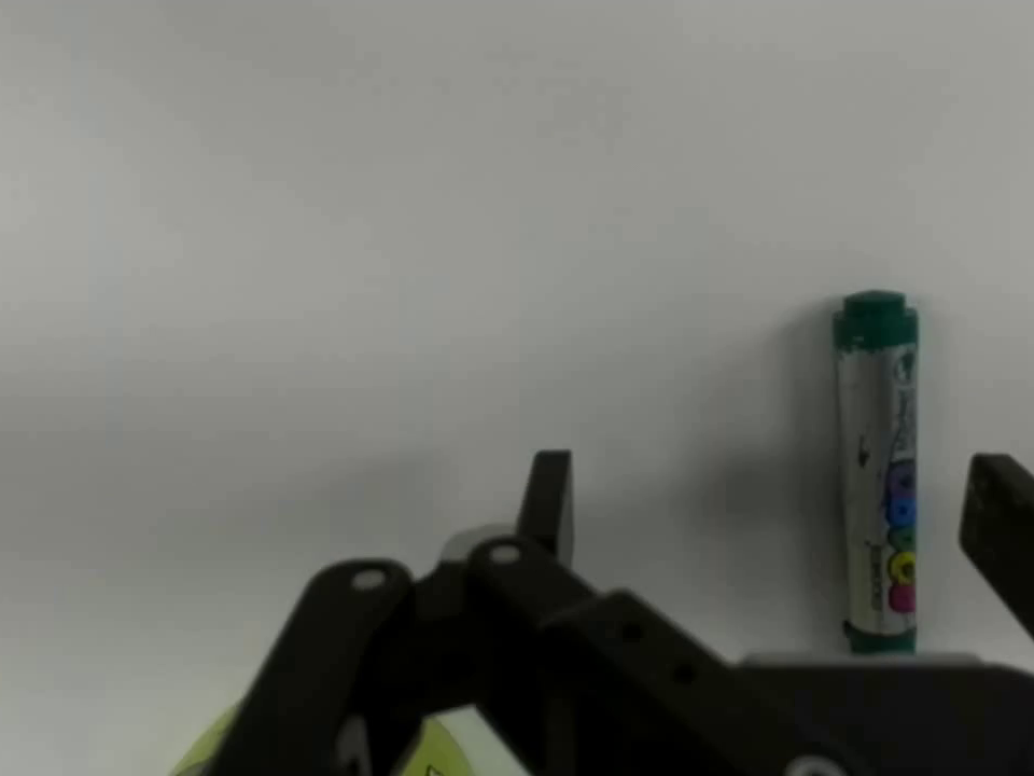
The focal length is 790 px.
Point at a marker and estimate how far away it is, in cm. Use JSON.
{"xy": [874, 321], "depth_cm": 18.2}
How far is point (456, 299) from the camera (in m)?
0.191
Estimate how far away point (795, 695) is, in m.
0.090
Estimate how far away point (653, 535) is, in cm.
20.6
